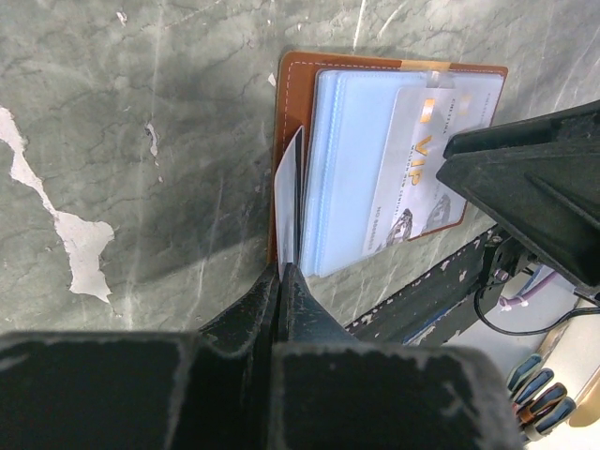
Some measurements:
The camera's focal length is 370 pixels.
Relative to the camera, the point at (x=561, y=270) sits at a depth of 16 centimetres.
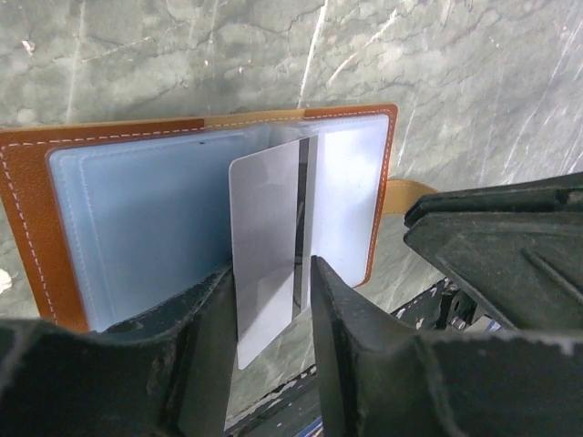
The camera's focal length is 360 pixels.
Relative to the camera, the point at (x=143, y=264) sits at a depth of 12 centimetres.
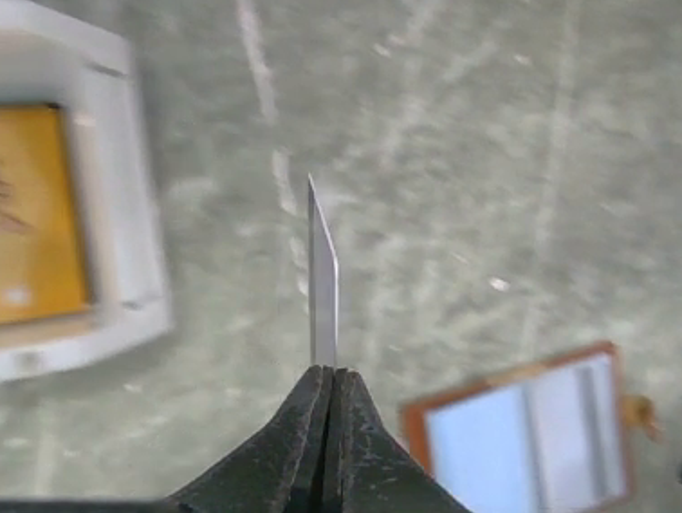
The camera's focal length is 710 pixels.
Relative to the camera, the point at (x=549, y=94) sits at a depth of 42 centimetres.
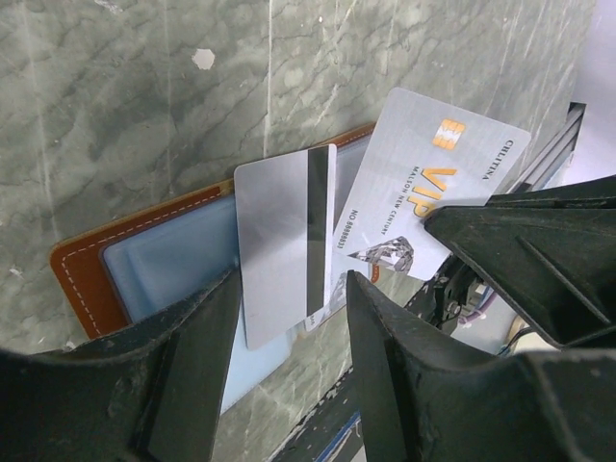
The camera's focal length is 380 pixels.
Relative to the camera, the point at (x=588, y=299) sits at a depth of 15 centimetres.
